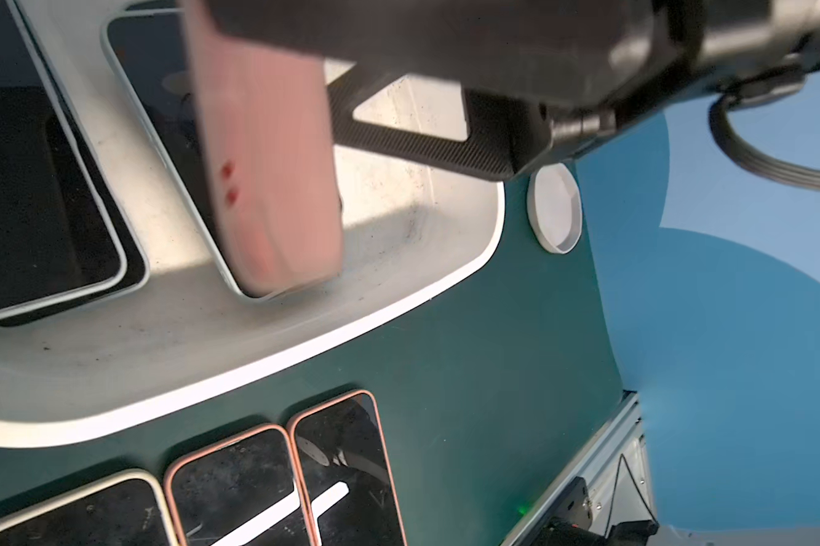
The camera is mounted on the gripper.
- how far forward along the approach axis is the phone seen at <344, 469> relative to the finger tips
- 6.6 inches
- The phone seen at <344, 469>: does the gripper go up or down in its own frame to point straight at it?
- down
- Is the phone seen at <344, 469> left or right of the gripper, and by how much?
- 2.7 inches to the left
